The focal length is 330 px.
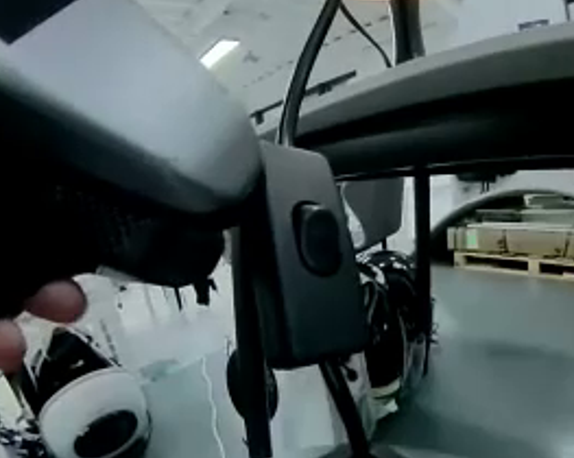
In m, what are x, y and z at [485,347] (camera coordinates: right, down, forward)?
(0.770, 0.455, 1.082)

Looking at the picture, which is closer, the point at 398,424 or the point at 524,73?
the point at 524,73

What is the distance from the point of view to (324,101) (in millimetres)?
275

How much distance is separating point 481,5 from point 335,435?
13.183 ft

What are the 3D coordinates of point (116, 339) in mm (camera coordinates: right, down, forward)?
(-727, 431, 1310)

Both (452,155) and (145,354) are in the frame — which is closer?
(452,155)

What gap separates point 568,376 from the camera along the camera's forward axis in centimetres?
76.4

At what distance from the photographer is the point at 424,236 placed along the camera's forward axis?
2.835 ft

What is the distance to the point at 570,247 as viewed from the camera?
1.54 m

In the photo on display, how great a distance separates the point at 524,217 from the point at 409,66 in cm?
222.8

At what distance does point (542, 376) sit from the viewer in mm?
813

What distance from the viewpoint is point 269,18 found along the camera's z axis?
3508 mm

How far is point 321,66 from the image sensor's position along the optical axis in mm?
4574

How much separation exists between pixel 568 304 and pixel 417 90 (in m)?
1.74

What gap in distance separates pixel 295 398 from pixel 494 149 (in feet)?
1.99

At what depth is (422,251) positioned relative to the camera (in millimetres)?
881

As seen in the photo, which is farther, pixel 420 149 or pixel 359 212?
pixel 359 212
